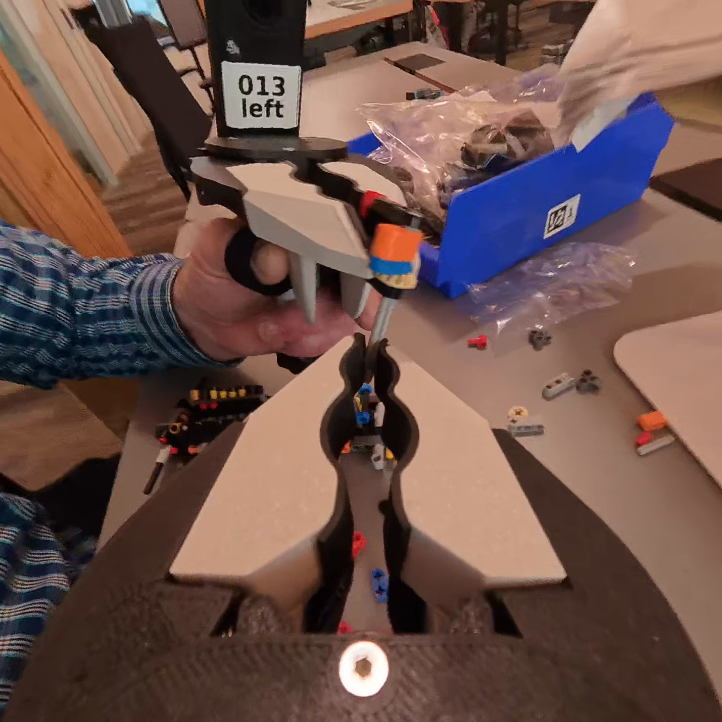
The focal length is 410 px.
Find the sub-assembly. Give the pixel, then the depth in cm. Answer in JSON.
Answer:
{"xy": [395, 251], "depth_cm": 11.4}

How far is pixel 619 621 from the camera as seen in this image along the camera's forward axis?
0.06 m

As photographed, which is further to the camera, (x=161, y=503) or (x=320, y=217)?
(x=320, y=217)

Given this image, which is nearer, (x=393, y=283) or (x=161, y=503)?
(x=161, y=503)

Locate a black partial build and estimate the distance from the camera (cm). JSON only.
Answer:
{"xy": [209, 412], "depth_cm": 30.8}

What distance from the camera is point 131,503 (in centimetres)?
29.5

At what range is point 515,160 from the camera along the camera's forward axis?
0.36m

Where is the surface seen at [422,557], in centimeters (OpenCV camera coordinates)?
(1.1, 3.3, 6.7)

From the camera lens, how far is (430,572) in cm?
6.7

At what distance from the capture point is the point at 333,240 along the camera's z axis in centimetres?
13.0

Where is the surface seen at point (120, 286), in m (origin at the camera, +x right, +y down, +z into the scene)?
(-0.191, -0.059, 0.334)

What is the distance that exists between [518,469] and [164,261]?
0.33 m

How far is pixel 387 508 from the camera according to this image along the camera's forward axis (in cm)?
24.5

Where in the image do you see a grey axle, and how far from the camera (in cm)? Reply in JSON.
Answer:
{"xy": [381, 317], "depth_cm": 13.2}

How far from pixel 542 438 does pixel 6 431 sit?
2.04 m

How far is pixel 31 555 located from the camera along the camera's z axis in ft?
0.81

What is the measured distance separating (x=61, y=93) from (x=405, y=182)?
4565 mm

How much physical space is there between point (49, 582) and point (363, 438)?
0.20 metres

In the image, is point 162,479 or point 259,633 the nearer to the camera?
point 259,633

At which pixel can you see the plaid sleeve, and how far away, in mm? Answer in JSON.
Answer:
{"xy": [15, 280], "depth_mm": 316}

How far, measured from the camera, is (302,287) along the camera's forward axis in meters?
0.17

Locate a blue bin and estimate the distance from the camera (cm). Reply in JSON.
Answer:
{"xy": [540, 217], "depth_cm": 38.4}
